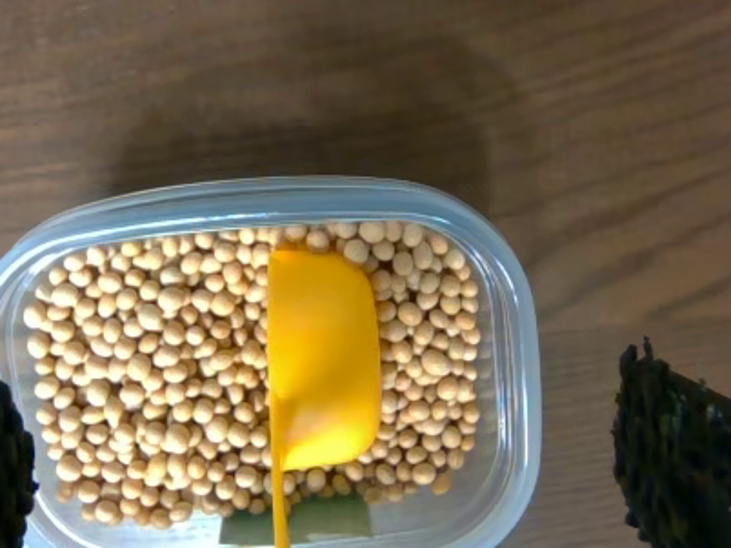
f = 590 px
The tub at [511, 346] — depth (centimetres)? 16.7 cm
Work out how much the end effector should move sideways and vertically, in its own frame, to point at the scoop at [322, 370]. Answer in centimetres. 0.5 cm to the right, 3.6 cm down
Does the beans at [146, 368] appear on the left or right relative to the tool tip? left
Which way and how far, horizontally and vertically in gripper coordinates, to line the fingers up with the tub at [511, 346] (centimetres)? 5.9 cm to the right, 3.1 cm down
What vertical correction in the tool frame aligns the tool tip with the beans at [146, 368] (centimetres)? 4.5 cm down
